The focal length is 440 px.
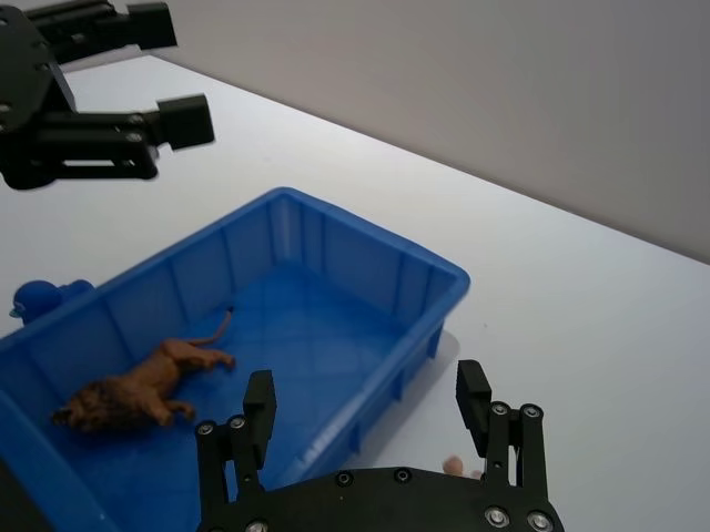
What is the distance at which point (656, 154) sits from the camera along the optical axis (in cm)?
41.4

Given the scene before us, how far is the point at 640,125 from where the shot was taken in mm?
410

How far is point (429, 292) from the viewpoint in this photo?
1.026 ft

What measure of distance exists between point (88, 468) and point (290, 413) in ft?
0.393

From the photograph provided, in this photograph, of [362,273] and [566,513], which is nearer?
[566,513]

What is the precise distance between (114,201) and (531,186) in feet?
1.542

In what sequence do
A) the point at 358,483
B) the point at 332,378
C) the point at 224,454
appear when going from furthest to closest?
the point at 332,378
the point at 224,454
the point at 358,483

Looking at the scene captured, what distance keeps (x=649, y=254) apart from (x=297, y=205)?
350mm

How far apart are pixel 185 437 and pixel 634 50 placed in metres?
0.478

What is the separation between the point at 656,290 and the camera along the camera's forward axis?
393 mm

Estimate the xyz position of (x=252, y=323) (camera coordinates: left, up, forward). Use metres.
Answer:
(0.078, -0.044, 0.339)

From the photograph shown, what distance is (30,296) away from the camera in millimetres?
301

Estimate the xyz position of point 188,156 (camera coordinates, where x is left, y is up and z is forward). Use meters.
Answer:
(0.206, 0.137, 0.544)

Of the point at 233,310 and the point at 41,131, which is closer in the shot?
the point at 41,131

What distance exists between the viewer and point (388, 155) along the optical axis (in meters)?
0.558

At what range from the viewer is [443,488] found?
0.350 feet

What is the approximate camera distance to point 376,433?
11.04 inches

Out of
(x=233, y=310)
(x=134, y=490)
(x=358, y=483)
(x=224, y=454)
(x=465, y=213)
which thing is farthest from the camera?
(x=465, y=213)

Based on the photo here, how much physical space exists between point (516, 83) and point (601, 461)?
1.219 ft

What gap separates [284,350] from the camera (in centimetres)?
32.2

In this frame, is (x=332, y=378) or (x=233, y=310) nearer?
(x=332, y=378)

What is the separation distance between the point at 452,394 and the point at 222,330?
171 millimetres

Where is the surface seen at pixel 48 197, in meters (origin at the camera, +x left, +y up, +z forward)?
(0.331, 0.075, 0.470)
